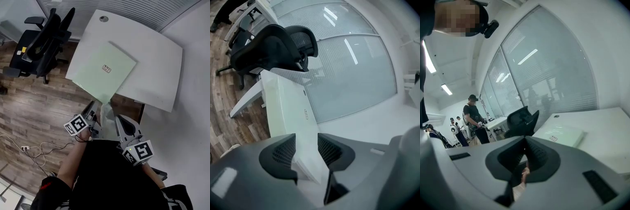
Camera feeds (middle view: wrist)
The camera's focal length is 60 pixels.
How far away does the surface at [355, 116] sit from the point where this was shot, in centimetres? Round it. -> ~79cm
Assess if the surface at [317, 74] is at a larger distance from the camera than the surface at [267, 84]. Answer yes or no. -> Yes
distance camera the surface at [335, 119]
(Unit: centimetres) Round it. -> ~83cm
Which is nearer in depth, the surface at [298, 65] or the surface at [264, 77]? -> The surface at [264, 77]
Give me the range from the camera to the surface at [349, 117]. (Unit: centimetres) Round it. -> ~80cm
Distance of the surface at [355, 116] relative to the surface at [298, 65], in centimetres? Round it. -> ~90cm
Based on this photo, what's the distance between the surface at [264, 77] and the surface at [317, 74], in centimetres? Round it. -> ~65cm
